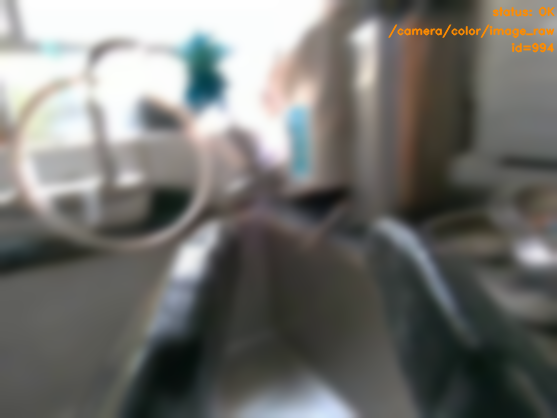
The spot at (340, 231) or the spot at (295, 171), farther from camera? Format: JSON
{"result": "spot at (295, 171)"}
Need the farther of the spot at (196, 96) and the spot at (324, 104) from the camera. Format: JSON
{"result": "spot at (324, 104)"}
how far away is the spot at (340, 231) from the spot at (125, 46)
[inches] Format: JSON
{"result_in": 13.3}
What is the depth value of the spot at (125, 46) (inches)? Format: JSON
{"result_in": 16.6}
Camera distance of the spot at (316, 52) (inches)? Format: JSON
{"result_in": 18.5}
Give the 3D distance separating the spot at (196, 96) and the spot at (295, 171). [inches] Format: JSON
{"result_in": 9.7}
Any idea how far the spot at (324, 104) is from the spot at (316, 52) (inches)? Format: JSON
{"result_in": 2.7}
